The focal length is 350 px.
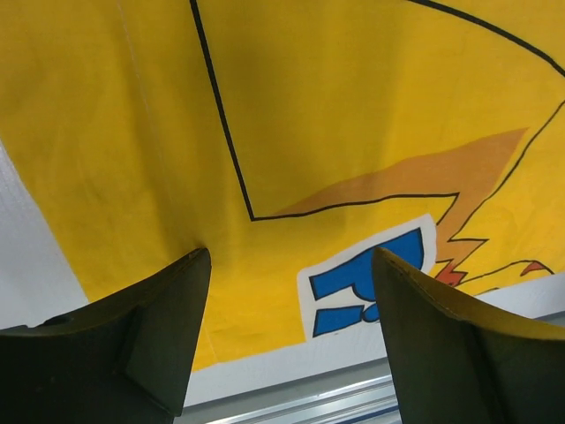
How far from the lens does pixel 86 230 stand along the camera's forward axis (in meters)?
0.127

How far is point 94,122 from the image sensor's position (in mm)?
106

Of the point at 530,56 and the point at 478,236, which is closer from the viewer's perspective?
the point at 530,56

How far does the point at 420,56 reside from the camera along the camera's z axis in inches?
4.80

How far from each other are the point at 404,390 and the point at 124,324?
85 mm

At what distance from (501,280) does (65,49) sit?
270mm

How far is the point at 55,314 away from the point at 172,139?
3.86 inches

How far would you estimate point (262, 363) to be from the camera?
8.64 inches

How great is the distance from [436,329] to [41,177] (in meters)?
0.126

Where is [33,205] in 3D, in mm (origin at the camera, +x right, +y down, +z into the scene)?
(-86, -2, 116)

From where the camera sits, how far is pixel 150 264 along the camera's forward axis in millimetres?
145

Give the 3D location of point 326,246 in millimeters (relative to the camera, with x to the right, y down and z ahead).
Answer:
(19, 16, 168)

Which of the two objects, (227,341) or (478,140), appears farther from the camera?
(227,341)

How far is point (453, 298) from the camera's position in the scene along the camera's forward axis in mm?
89

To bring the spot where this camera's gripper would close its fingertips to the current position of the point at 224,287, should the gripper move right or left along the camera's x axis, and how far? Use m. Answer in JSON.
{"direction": "left", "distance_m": 0.031}

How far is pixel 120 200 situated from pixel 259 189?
0.168ft

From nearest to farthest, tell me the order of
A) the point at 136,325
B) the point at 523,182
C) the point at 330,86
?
the point at 136,325 → the point at 330,86 → the point at 523,182

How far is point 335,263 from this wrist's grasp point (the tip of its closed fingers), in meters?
0.038

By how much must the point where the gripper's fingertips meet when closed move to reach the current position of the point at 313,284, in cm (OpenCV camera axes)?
(1.3, 1.9, 3.4)

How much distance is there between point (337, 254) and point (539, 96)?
11.3 centimetres

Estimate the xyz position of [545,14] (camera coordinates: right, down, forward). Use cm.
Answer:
(9.5, -7.3, 12.5)

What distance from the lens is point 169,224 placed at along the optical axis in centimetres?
13.6

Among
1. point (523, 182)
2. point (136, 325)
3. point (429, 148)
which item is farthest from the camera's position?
point (523, 182)

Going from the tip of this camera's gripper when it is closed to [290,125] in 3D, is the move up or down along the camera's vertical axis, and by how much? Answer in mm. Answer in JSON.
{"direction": "up", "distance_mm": 50}

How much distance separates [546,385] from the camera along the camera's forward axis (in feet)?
0.168

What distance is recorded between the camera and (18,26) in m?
0.087

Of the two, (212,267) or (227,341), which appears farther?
(227,341)
